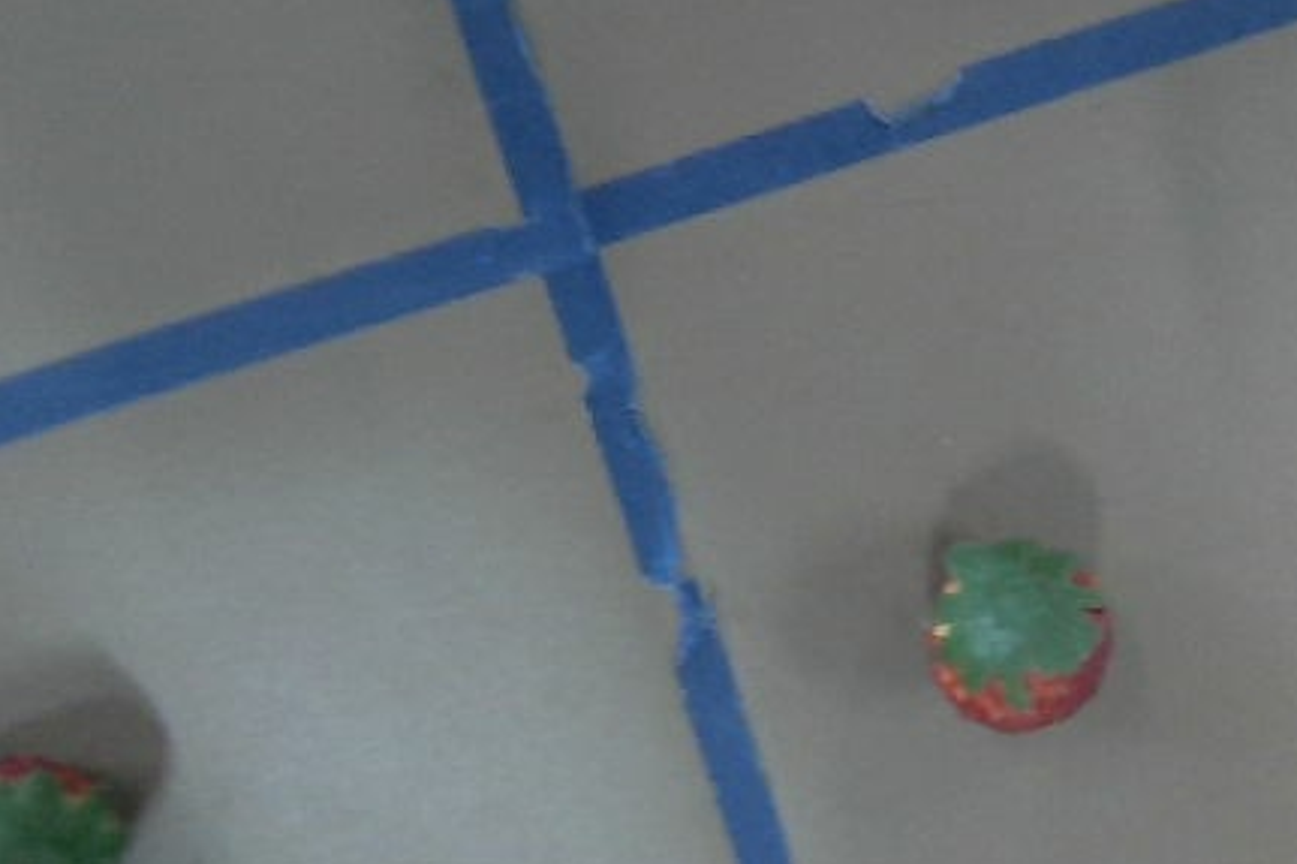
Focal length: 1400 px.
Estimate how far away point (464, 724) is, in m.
0.237
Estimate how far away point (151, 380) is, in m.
0.218
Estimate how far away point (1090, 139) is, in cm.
23.4
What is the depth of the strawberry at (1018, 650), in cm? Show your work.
Physical span ≈ 3.0 cm
Edge pixels: (1000, 729), (1042, 548)
Apparent span = sqrt((1042 - 1000)^2 + (729 - 548)^2) = 186 px
Distance from the camera = focal length * physical span / apparent span = 1400 * 3.0 / 186 = 22.6 cm
